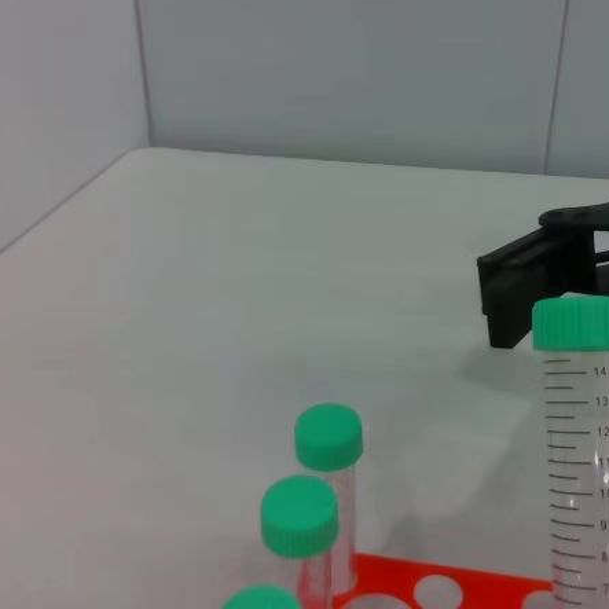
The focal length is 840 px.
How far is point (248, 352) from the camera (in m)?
0.492
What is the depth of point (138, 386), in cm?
45.9
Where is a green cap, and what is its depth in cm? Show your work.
Location: (329, 436)
Edge pixels: (296, 438), (362, 438)
Size in pixels = 362 − 296 = 66 px
Physical size ≈ 2.0 cm
Distance from the camera = focal length × physical size / size in pixels = 840 × 2.0 / 66 = 25.5 cm
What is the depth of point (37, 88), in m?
0.582
